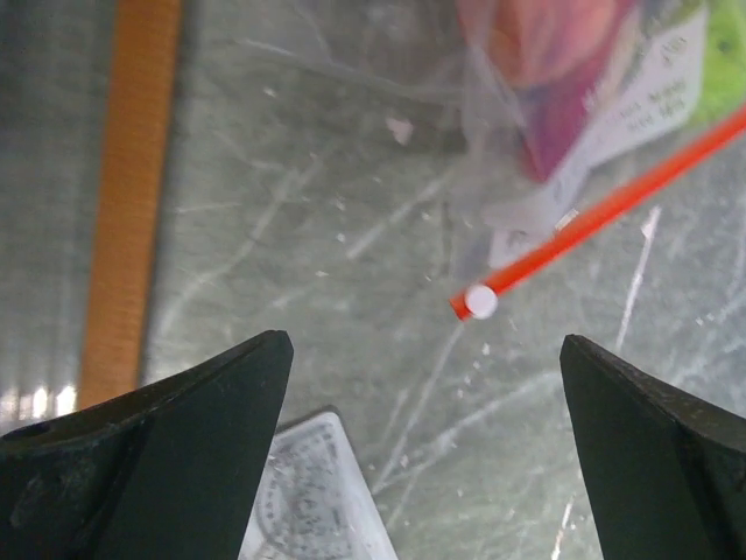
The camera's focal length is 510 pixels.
| fingers to the orange-red zip strip at (570, 236) forward along the gripper's axis | 11 cm |
| L/R of the white label at (653, 107) w.r.t. gripper | right |
| the orange-red zip strip at (570, 236) left-right relation to gripper | right |
| TCP approach distance the white label at (653, 107) | 14 cm |
